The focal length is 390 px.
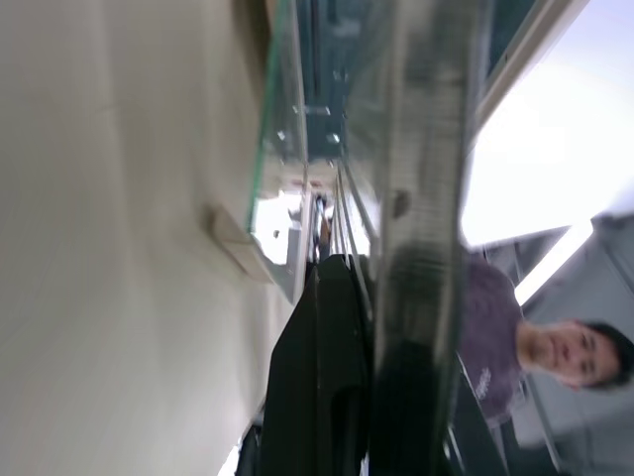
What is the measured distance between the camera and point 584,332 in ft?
3.086

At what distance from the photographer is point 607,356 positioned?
912 mm

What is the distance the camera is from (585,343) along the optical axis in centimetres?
93.0

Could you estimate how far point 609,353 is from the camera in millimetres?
912

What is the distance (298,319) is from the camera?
0.225ft
